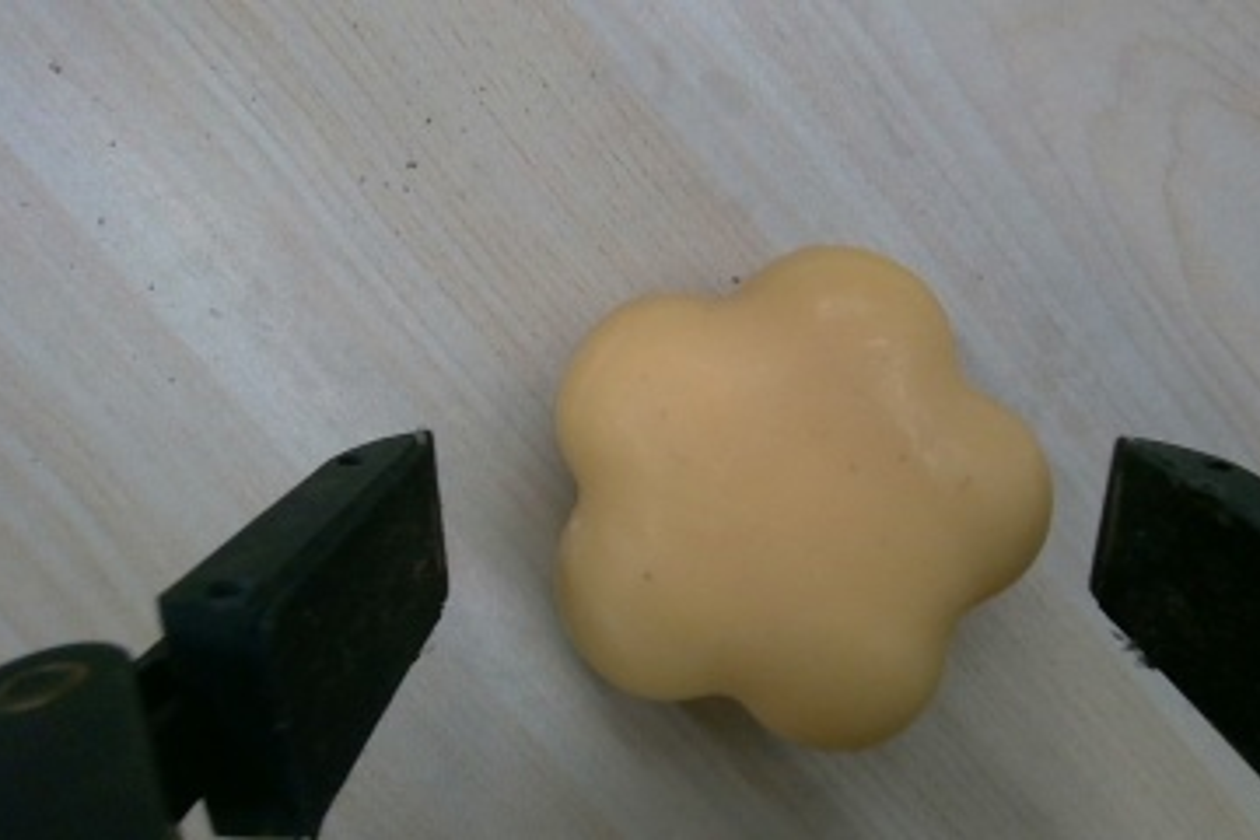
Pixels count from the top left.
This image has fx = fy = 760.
Edge to edge, the lobed yellow soap spans two inches.
